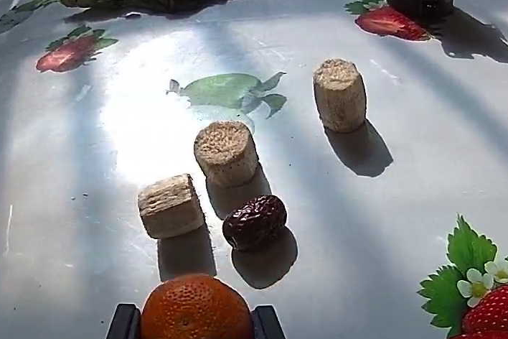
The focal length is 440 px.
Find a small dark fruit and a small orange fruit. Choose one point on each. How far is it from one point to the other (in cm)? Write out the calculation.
Small dark fruit: pixel (259, 220), depth ≈ 17.0 cm
Small orange fruit: pixel (195, 320), depth ≈ 10.4 cm
Gap across the image ≈ 3.4 cm
Depth gap = 17.0 - 10.4 = 6.6 cm
Total distance = √(gap across the image² + depth gap²) = √(3.4² + 6.6²) = 7.4 cm
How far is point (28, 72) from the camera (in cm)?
34.5
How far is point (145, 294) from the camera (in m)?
0.176
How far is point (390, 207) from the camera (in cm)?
17.7
